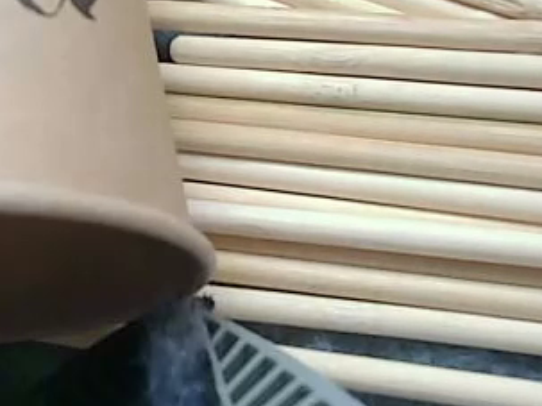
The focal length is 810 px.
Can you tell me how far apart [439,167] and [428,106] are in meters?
0.011

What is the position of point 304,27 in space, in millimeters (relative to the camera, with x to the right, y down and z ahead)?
(6, -31, 144)

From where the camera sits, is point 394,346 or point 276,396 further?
point 394,346

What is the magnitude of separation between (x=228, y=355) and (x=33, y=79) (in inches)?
1.96

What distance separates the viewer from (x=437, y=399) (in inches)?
5.25

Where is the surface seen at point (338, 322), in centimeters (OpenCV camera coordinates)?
(1.1, 2.0, 13.7)

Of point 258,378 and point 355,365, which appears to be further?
point 355,365

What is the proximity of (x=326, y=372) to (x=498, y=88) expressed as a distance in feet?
0.185

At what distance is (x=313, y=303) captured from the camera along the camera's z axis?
5.45 inches

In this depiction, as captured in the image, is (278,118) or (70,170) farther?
(278,118)

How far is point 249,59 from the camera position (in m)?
0.146

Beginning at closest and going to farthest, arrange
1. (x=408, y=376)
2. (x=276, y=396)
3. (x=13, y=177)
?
1. (x=13, y=177)
2. (x=276, y=396)
3. (x=408, y=376)

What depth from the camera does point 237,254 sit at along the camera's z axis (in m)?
0.141

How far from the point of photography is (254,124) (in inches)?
5.64

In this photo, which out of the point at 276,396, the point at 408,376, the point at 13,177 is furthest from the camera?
the point at 408,376

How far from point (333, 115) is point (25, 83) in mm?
65

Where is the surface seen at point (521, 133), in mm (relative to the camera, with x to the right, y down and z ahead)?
(42, -12, 139)

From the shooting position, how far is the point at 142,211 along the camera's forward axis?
3.64 inches

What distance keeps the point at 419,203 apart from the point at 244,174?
3.0cm

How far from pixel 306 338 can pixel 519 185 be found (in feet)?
0.145

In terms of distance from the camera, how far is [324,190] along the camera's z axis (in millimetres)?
142

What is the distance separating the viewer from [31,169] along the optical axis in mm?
85

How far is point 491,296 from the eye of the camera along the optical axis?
13.6cm
